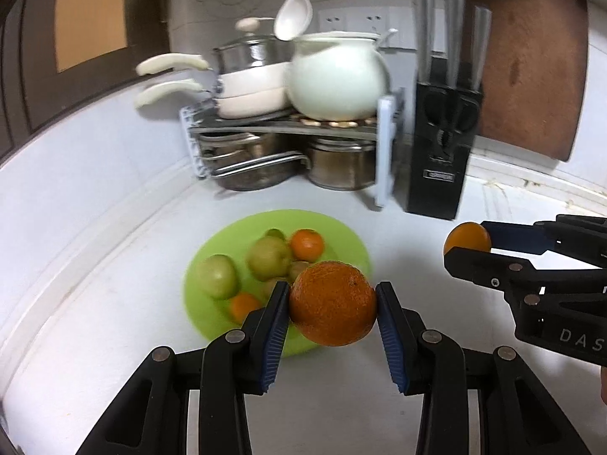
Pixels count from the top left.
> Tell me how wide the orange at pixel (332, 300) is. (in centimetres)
about 3.7 centimeters
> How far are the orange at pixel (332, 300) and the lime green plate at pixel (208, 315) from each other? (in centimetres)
about 20.0 centimeters
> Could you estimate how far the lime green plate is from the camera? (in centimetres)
about 23.6 centimeters
